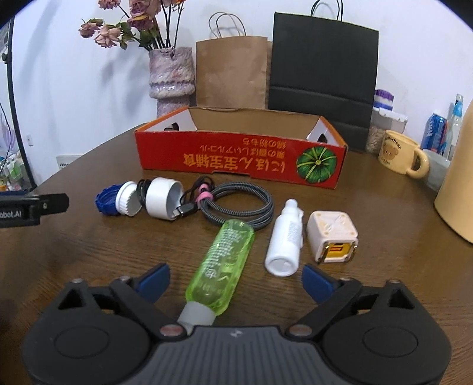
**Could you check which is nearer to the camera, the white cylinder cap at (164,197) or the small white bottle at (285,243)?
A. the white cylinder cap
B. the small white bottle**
B.

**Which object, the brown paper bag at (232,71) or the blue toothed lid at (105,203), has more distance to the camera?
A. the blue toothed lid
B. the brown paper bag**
B.

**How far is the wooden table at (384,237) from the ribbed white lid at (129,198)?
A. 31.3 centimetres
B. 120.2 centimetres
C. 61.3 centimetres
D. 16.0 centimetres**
A.

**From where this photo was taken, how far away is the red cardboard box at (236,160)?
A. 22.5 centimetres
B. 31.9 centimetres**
B.

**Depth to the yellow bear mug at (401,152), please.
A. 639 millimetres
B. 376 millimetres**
B.

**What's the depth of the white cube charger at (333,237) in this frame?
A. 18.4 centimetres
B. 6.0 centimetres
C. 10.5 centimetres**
A.

